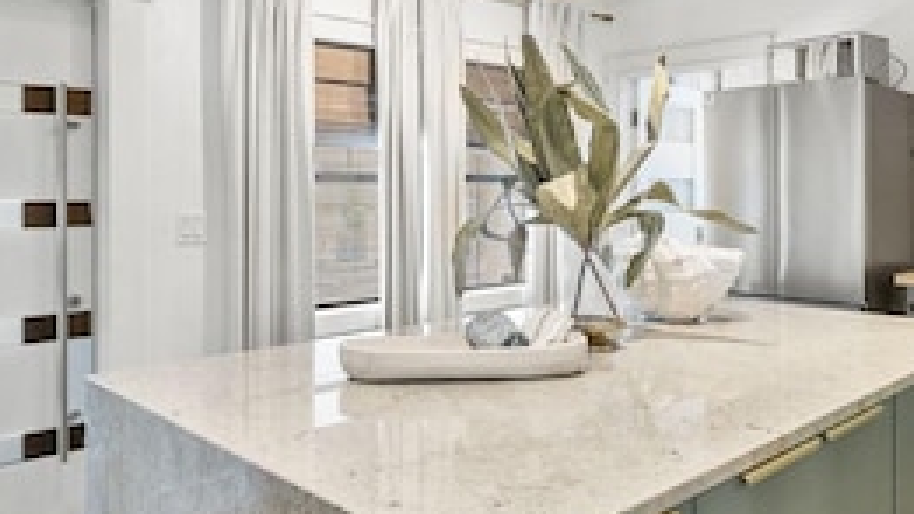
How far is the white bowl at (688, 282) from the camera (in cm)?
240.6
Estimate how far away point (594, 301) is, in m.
2.047
